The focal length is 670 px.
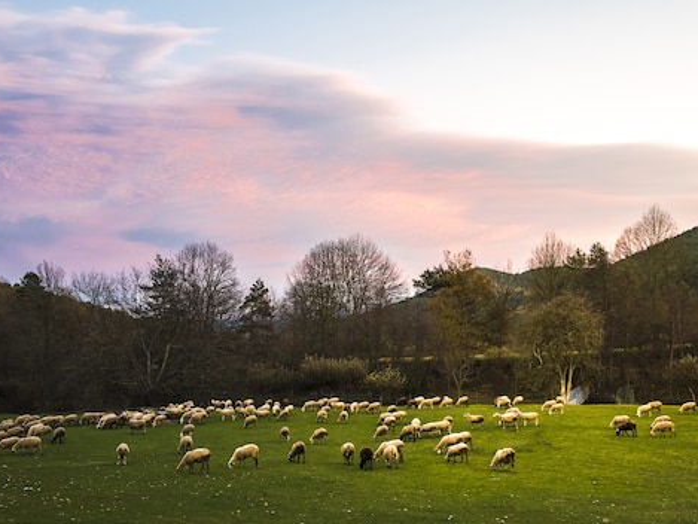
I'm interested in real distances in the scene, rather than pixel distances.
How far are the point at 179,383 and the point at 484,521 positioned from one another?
193 ft

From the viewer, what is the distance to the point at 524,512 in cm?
2110

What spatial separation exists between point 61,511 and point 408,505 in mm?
10758

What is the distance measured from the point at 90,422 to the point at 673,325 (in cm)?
6275

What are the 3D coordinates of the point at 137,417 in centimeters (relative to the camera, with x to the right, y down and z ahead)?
(-1421, 1048, 4576)

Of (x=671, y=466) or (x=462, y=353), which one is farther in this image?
(x=462, y=353)

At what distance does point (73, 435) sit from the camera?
4302cm

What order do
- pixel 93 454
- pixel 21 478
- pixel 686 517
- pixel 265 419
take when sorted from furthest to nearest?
1. pixel 265 419
2. pixel 93 454
3. pixel 21 478
4. pixel 686 517

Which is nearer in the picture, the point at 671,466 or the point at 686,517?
the point at 686,517

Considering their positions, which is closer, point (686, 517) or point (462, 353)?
point (686, 517)

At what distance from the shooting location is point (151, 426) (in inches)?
1902

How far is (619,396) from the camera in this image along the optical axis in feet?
235

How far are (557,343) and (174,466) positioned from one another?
4076cm

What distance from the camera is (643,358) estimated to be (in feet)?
254

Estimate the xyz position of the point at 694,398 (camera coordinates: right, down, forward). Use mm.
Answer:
(32090, 12662, 60874)

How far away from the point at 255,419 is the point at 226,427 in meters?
2.06

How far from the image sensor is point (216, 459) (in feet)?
106

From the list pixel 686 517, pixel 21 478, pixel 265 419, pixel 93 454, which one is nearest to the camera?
pixel 686 517

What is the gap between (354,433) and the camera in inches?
1592

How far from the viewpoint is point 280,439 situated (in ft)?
128

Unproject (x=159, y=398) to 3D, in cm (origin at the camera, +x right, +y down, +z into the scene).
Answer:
(-2000, 1445, 7194)

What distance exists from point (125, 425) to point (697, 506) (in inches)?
1557

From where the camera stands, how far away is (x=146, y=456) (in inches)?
1328
